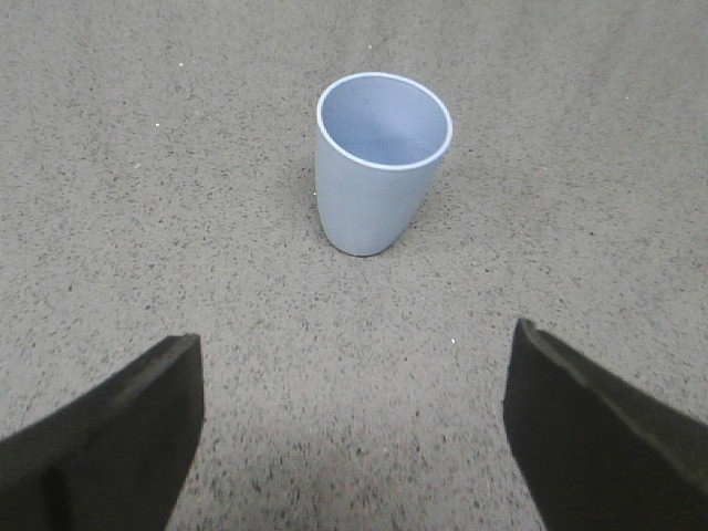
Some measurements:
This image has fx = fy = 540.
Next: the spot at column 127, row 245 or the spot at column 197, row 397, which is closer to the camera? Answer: The spot at column 197, row 397 is nearer.
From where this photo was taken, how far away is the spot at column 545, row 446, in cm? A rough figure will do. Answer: I'd say 10 cm.
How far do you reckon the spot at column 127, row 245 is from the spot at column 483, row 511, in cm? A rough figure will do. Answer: Approximately 27 cm.
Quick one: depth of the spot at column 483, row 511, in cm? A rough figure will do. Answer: That's 29 cm.
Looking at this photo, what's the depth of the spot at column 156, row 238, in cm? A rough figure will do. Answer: I'd say 36 cm.
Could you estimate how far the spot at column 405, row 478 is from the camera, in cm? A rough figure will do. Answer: 30 cm from the camera.
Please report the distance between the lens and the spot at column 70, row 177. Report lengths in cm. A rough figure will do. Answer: Depth: 38 cm.
